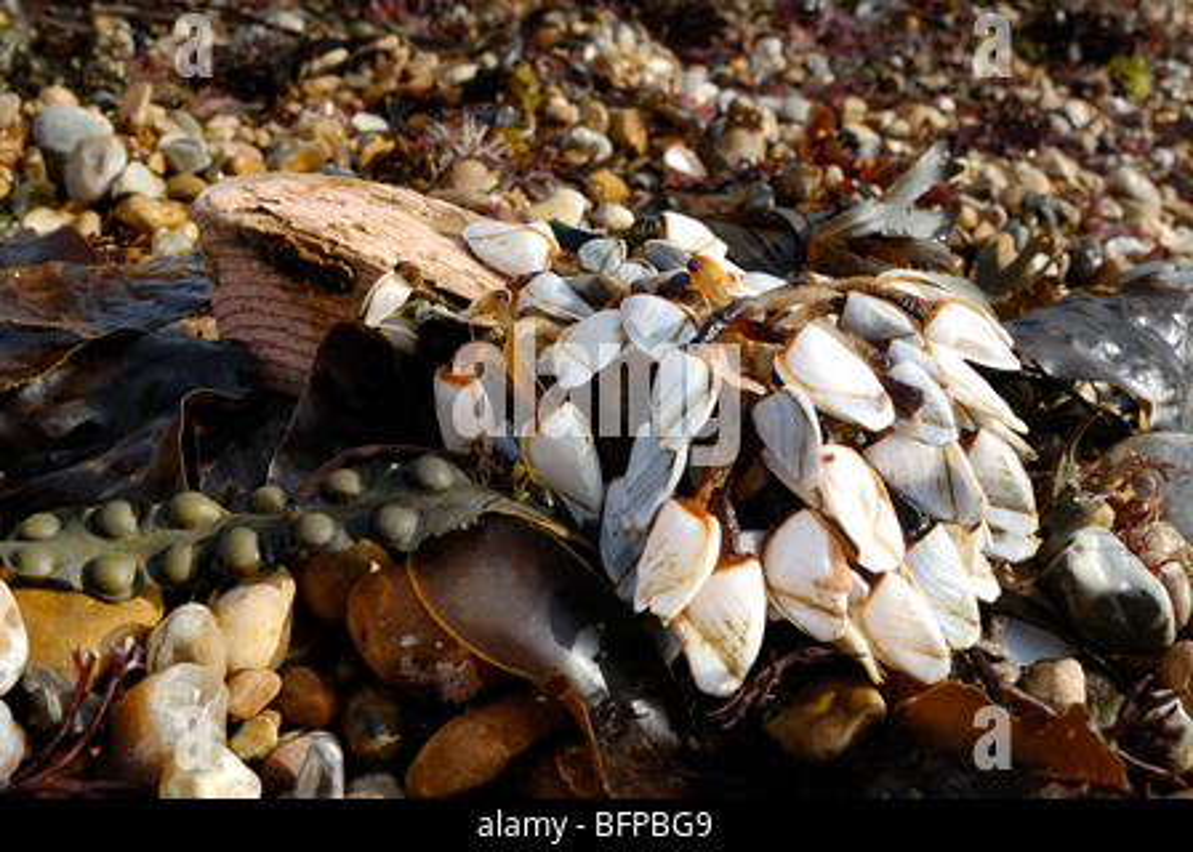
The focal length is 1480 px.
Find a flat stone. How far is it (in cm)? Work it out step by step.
Location: (477, 746)
Endpoints: (406, 789), (549, 706)
Span in the image = √((549 − 406)² + (789 − 706)²) = 165 px
Real span ≈ 4.5 cm
Distance from the camera = focal length × real span ÷ span in the image = 1480 × 4.5 ÷ 165 = 40.4 cm
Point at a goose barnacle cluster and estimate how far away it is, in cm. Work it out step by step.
Location: (744, 432)
Endpoints: (467, 315), (1026, 555)
Span in the image = √((1026 − 467)² + (555 − 315)²) = 608 px
Real span ≈ 17.2 cm
Distance from the camera = focal length × real span ÷ span in the image = 1480 × 17.2 ÷ 608 = 41.9 cm
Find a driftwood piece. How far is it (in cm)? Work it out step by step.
Location: (320, 259)
Endpoints: (211, 278), (475, 216)
Span in the image = √((475 − 211)² + (278 − 216)²) = 271 px
Real span ≈ 9.3 cm
Distance from the camera = focal length × real span ÷ span in the image = 1480 × 9.3 ÷ 271 = 50.8 cm
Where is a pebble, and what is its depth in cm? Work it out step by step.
Location: (411, 642)
Endpoints: (352, 589), (472, 698)
Span in the image = √((472 − 352)² + (698 − 589)²) = 162 px
Real span ≈ 4.6 cm
Distance from the camera = focal length × real span ÷ span in the image = 1480 × 4.6 ÷ 162 = 42.0 cm
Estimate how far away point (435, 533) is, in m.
0.413
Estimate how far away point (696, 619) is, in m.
0.401
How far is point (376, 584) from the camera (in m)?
0.427
